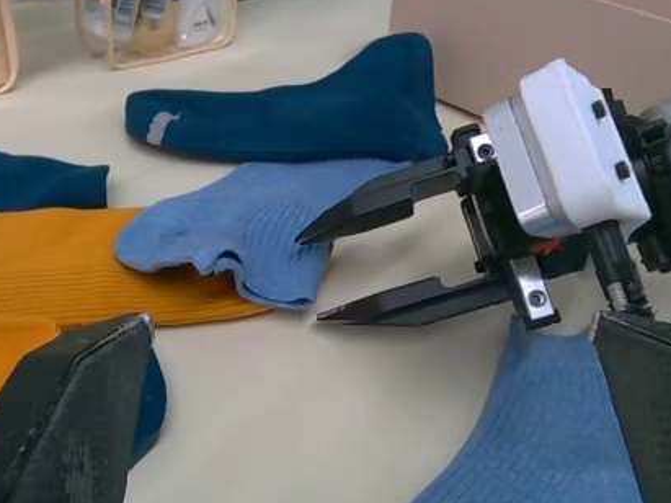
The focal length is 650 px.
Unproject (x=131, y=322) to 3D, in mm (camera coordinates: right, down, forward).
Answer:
(-30, 10, 93)

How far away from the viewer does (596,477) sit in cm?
21.6

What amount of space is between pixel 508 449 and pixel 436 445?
0.082ft

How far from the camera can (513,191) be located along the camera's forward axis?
0.20m

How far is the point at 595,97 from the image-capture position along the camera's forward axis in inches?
7.75

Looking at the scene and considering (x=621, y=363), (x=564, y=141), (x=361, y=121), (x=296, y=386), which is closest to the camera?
(x=621, y=363)

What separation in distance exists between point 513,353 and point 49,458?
225 mm

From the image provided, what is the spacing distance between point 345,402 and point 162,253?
0.10 metres

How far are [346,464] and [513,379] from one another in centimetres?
7.6

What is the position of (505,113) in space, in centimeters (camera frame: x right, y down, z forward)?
(5.2, -4.2, 20.2)

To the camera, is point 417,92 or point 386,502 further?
point 417,92

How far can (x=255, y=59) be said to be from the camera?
50.0 centimetres

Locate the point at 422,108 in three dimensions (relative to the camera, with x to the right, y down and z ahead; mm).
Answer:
(53, -87, 399)

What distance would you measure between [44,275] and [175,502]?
0.12 metres

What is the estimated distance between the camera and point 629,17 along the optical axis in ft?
1.18

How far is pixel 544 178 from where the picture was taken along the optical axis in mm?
190

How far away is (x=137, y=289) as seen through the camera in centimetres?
26.5

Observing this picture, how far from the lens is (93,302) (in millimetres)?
260

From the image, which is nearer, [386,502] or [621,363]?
[621,363]

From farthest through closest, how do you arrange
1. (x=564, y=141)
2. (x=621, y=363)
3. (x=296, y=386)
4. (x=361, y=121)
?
(x=361, y=121) → (x=296, y=386) → (x=564, y=141) → (x=621, y=363)

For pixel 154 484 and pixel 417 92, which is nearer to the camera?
pixel 154 484

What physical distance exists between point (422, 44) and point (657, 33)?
13.1 centimetres

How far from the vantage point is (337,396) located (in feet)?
0.80
